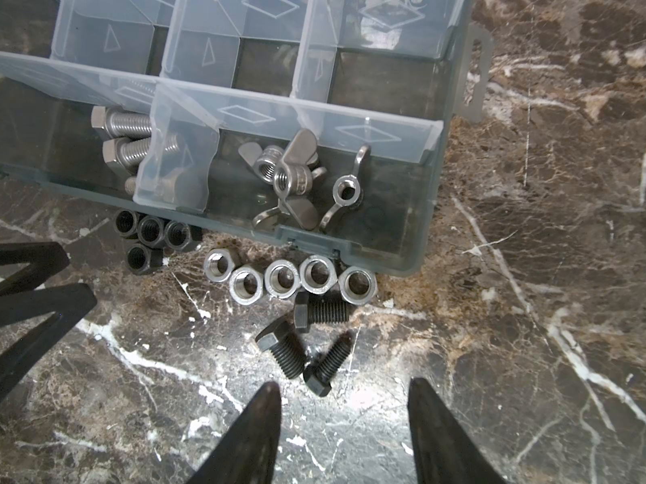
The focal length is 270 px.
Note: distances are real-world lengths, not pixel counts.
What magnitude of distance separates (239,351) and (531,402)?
0.618ft

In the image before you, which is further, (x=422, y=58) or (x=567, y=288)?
(x=422, y=58)

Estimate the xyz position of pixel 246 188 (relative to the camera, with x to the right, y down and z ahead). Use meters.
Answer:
(-0.053, -0.036, 0.199)

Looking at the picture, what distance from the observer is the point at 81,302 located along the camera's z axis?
15.9 centimetres

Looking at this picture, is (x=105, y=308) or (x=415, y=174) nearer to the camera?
(x=415, y=174)

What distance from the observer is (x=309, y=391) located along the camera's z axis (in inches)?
7.27

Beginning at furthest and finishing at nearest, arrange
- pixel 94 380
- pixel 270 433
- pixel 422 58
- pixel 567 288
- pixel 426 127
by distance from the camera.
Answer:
pixel 94 380 → pixel 422 58 → pixel 567 288 → pixel 426 127 → pixel 270 433

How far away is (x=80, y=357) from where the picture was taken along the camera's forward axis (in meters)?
0.23

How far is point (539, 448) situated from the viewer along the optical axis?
15.2 cm

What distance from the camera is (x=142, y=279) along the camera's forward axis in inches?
8.55

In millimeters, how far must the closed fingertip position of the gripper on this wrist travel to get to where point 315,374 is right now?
83

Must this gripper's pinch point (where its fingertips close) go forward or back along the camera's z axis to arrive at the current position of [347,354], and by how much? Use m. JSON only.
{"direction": "forward", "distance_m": 0.077}

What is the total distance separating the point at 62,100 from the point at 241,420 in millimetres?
286

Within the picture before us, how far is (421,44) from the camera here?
16.2 cm

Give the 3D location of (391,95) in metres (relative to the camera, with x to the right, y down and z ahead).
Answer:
(0.046, -0.091, 0.178)

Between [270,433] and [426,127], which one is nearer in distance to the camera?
[270,433]

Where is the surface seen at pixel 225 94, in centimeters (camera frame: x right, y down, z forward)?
(-4.9, -7.0, 14.3)

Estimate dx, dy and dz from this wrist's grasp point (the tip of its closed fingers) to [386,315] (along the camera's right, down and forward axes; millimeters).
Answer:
(35, -5, 81)

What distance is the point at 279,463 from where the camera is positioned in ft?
0.62

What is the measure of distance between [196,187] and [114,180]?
8.4 cm

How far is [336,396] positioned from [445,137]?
160mm

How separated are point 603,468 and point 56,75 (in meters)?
0.39

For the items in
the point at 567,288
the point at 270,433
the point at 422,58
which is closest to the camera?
the point at 270,433

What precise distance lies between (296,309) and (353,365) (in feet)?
0.18

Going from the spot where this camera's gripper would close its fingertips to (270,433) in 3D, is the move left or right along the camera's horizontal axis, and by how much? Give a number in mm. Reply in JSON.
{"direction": "left", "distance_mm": 23}

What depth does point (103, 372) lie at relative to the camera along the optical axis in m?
0.22

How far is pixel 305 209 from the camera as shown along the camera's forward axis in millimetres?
166
